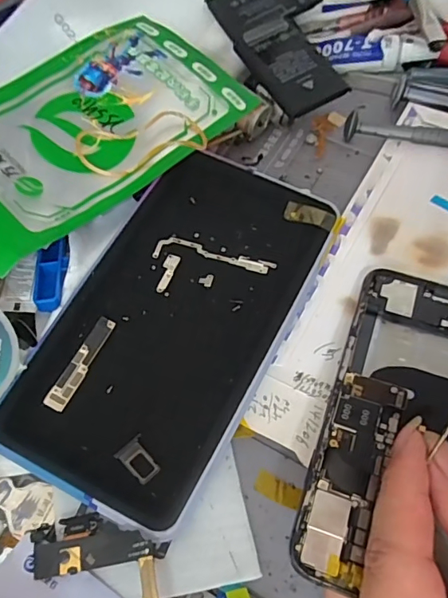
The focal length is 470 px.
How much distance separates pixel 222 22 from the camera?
0.335m

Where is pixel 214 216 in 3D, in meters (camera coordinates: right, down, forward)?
(-0.008, -0.039, 0.266)

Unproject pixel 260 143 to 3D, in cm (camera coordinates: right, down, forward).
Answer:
(1.9, -8.8, 31.7)

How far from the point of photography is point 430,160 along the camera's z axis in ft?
1.007

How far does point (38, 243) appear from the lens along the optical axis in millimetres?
223

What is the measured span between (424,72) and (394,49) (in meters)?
0.024

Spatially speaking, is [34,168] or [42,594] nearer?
[42,594]

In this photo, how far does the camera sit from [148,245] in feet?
0.826

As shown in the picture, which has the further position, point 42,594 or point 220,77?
point 220,77

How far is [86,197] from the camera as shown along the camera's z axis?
0.248 m

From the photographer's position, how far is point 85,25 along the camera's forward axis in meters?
0.313

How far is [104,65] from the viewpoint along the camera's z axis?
292mm

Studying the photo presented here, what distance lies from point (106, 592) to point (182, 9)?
13.44 inches

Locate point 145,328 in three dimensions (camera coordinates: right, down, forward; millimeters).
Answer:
(-40, 17, 229)

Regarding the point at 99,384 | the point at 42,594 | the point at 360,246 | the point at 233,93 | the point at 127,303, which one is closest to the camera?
the point at 42,594

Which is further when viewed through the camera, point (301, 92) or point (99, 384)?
point (301, 92)

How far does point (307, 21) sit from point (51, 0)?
0.163 m

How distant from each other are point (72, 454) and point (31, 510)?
0.109 ft

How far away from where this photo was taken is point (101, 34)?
308 millimetres

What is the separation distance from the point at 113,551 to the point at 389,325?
6.42 inches

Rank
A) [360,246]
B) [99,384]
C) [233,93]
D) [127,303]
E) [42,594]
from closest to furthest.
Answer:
1. [42,594]
2. [99,384]
3. [127,303]
4. [360,246]
5. [233,93]

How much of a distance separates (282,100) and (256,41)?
4.7 centimetres

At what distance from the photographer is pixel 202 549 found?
0.601ft
